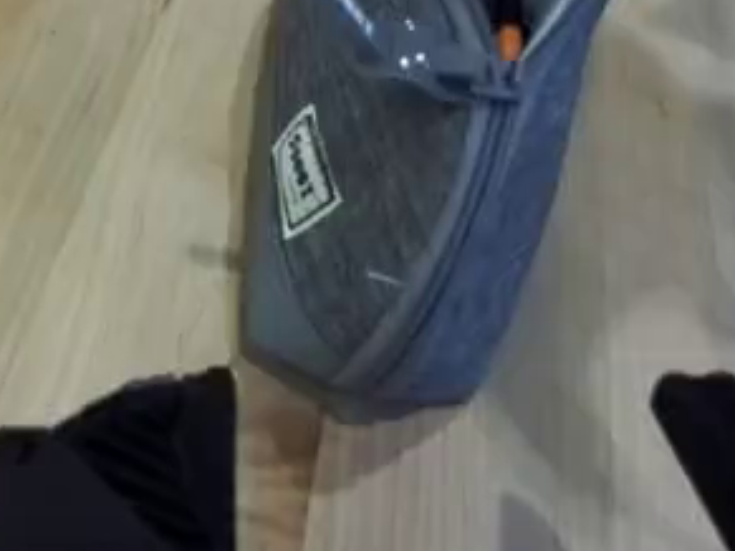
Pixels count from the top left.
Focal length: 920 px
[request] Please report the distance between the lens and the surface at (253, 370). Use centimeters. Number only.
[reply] 27.2
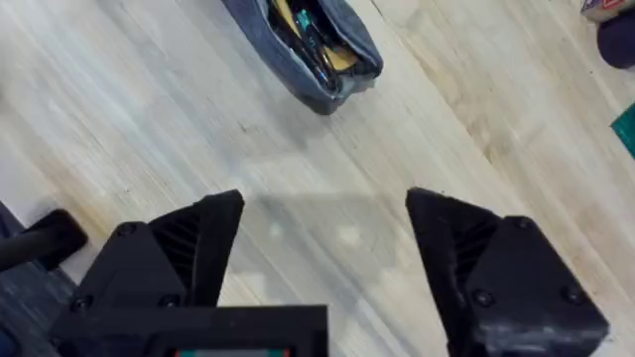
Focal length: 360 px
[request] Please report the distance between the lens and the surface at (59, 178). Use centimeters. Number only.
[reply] 37.6
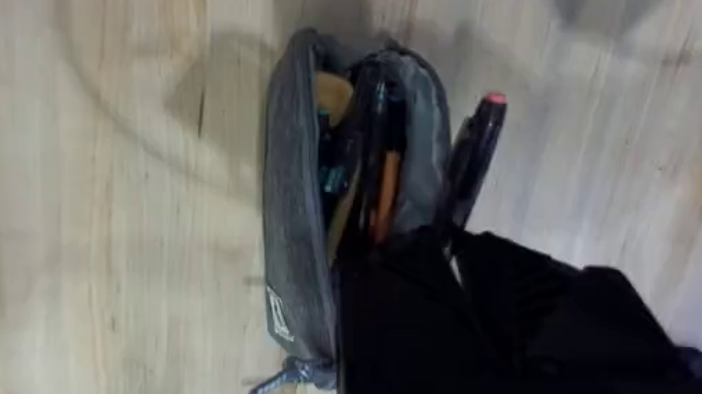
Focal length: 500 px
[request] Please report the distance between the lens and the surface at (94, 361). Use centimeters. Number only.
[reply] 37.9
